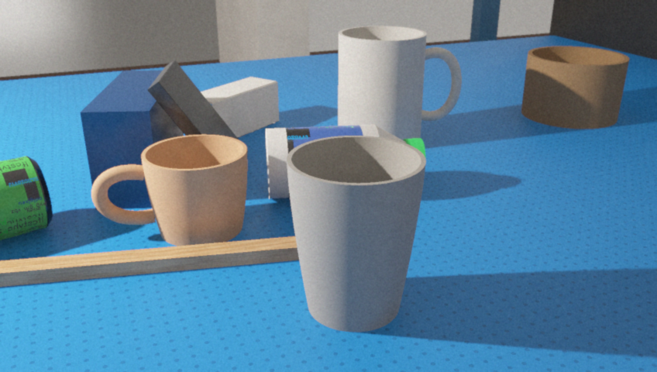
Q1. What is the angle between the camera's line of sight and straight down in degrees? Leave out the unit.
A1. 67

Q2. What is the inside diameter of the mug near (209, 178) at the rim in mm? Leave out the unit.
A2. 66

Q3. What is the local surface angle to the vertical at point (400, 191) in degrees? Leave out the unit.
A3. 3

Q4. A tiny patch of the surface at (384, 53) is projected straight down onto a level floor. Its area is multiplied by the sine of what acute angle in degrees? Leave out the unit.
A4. 0

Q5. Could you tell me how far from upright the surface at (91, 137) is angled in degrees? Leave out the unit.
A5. 0

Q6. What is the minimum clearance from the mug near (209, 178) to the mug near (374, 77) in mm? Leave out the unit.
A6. 167

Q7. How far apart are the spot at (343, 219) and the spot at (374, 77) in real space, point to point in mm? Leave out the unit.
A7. 291

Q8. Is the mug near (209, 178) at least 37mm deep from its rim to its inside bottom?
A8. yes

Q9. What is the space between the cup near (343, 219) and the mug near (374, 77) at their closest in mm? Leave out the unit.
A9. 220

